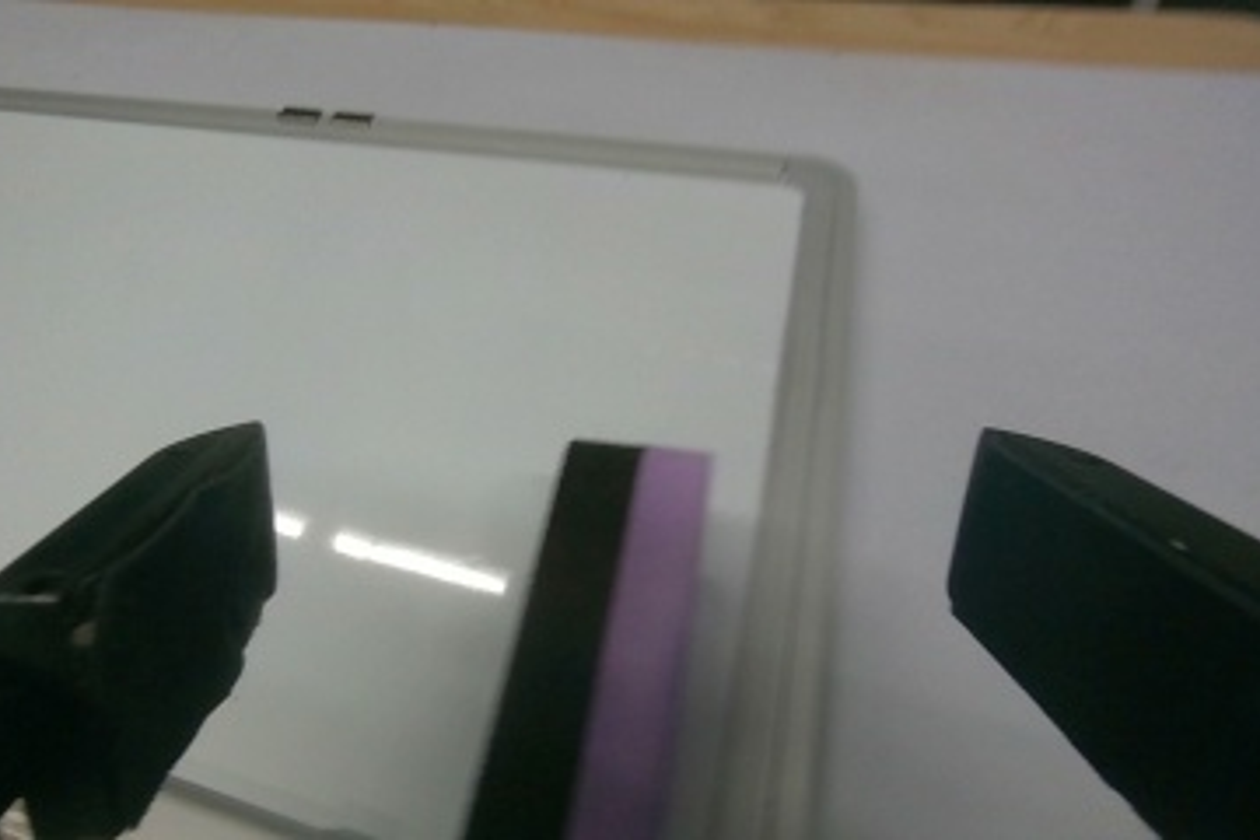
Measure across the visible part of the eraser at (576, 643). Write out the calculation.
Real size ≈ 2.7 cm
Edge pixels: (519, 635), (682, 660)
Size in the image = √((682 − 519)² + (660 − 635)²) = 165 px
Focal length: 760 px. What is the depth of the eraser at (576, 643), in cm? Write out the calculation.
Distance = focal length × real size ÷ size in the image = 760 × 2.7 ÷ 165 = 12.4 cm
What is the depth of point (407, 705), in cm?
17.2
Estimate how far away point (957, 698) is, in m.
0.166
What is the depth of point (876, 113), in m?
0.303
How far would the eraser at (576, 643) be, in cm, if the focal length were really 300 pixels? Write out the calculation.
Distance = focal length × real size ÷ size in the image = 300 × 2.7 ÷ 165 = 4.9 cm
